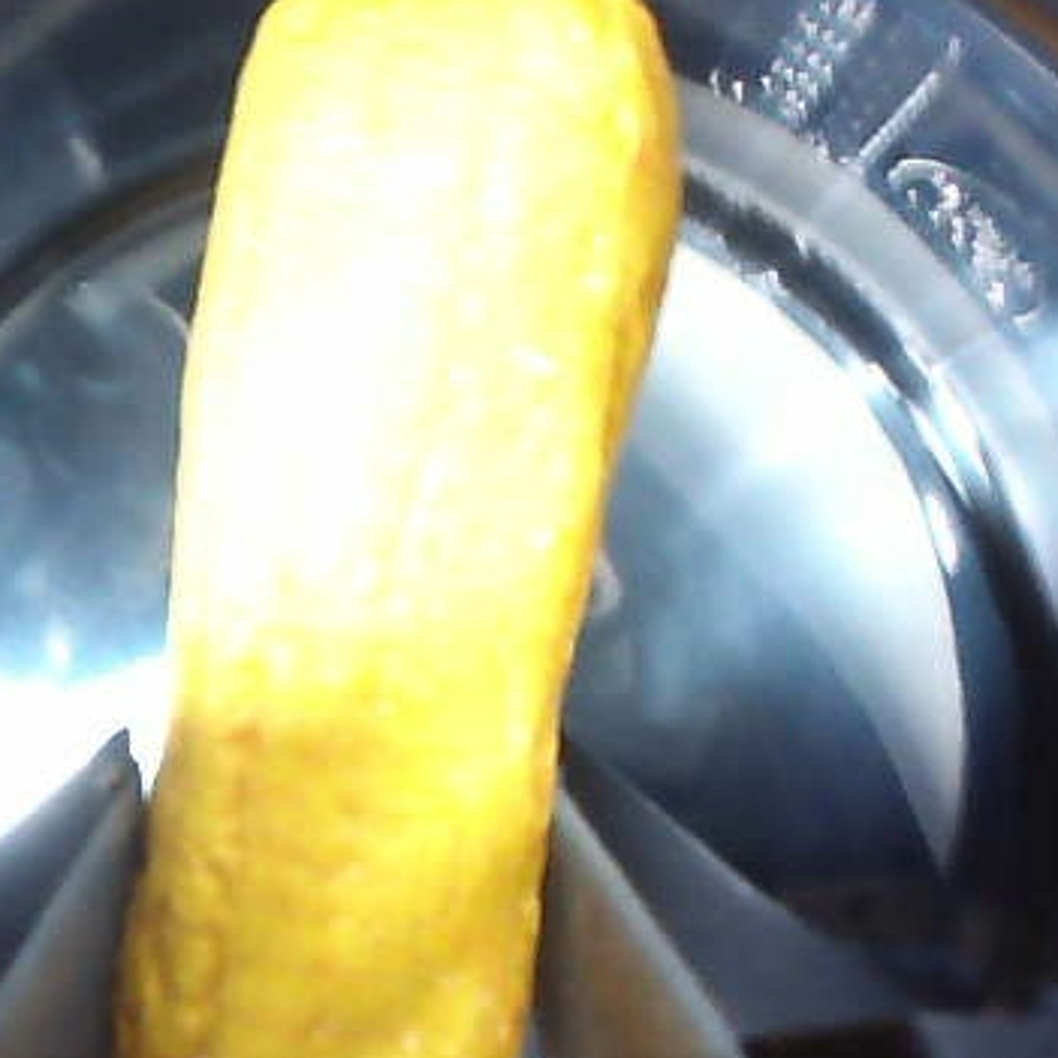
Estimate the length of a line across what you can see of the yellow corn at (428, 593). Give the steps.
Physical span ≈ 3.3 cm
Edges: (176, 545), (579, 622)
Span in pixels = sqrt((579 - 176)^2 + (622 - 545)^2) = 410 px
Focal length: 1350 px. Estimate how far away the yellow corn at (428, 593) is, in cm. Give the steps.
Depth = focal length * physical span / span in pixels = 1350 * 3.3 / 410 = 10.9 cm
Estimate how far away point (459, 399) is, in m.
0.105
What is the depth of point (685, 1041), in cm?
8.6
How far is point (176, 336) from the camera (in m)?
0.189
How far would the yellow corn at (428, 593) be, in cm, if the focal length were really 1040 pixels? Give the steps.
Depth = focal length * physical span / span in pixels = 1040 * 3.3 / 410 = 8.4 cm
